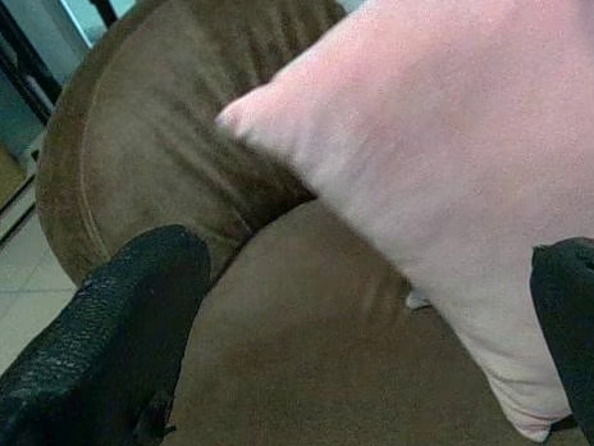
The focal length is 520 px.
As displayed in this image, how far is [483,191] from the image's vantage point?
338 mm

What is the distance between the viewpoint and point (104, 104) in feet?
2.180

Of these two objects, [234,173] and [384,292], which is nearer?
[384,292]

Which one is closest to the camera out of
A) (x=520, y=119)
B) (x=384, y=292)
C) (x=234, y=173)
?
(x=520, y=119)

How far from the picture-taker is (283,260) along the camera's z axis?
73.4 centimetres

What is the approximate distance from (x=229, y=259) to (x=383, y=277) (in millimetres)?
247

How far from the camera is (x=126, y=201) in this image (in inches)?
25.76

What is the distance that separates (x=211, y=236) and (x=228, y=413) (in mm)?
255

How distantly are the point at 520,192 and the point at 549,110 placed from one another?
5.5 cm

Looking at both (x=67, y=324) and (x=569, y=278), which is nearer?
(x=67, y=324)

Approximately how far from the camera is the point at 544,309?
0.331ft

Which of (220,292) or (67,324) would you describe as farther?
(220,292)

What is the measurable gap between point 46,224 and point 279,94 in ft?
1.418

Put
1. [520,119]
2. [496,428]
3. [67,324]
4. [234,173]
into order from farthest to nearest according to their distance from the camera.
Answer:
[234,173]
[496,428]
[520,119]
[67,324]

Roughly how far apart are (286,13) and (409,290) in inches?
15.91

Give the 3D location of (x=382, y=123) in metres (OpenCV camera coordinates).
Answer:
(0.054, -0.062, 0.325)

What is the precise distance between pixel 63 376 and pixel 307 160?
11.30 inches

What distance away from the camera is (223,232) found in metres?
0.763

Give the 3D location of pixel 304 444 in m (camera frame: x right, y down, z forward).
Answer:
(0.008, 0.224, 0.531)

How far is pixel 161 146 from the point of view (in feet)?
2.265

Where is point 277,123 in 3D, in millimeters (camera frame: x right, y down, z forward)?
(-12, -63, 332)

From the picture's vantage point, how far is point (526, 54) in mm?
307

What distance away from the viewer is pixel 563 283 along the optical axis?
9.2cm
